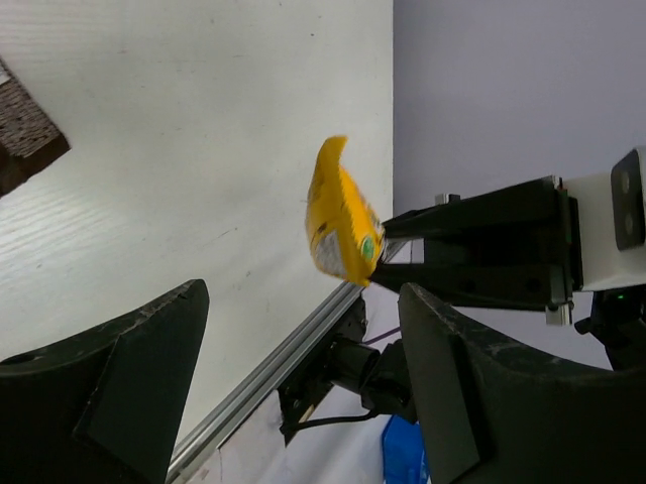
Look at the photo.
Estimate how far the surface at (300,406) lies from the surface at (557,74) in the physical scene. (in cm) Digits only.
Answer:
53
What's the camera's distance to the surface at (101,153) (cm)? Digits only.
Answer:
23
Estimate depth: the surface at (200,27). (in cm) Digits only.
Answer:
27
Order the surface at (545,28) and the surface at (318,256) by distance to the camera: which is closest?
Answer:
surface at (318,256)
